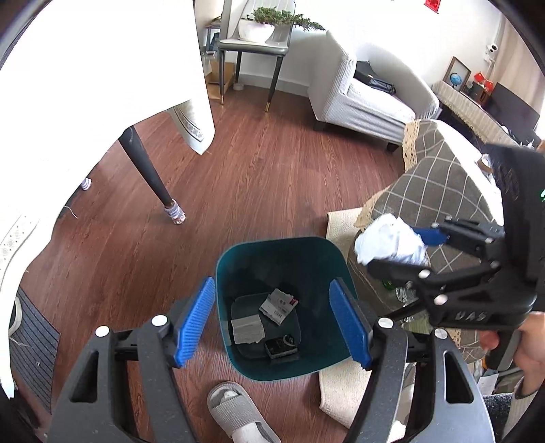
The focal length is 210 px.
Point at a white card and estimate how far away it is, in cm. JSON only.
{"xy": [278, 305], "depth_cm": 53.1}
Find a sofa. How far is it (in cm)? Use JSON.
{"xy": [368, 99], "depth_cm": 85.6}
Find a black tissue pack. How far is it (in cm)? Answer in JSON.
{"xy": [281, 346], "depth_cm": 48.0}
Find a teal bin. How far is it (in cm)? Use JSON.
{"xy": [238, 262], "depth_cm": 37.8}
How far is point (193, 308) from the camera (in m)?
0.085
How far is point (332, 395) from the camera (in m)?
0.408
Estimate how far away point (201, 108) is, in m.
0.351
